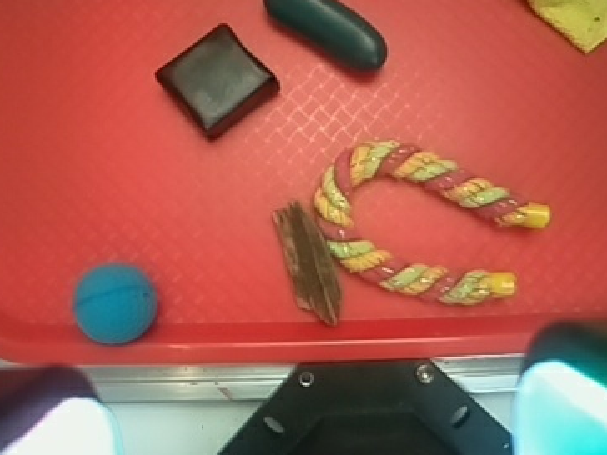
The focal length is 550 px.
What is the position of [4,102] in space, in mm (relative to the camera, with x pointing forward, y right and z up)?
(303, -167, 69)

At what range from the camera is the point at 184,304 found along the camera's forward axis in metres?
0.291

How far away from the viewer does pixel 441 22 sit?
296 millimetres

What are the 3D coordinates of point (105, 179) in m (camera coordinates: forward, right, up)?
(0.297, -0.107, 0.026)

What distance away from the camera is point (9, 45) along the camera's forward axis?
305mm

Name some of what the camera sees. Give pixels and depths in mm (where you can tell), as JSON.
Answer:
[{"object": "bright red plastic tray", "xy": [69, 150], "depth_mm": 300}, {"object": "braided rope toy", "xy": [421, 169]}, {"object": "ribbed rubber ball", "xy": [114, 305], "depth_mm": 266}, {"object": "glossy square block", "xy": [215, 80], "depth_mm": 280}]

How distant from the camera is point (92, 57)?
302 millimetres

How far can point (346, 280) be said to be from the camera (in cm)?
28.7

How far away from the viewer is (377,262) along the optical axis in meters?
0.285

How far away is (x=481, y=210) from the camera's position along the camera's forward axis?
27.9cm

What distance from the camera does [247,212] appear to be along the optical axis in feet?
0.959

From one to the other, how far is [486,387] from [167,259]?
180 millimetres

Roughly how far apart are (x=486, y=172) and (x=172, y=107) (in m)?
0.173

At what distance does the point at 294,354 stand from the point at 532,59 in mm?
205

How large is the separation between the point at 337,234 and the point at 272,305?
0.051 metres
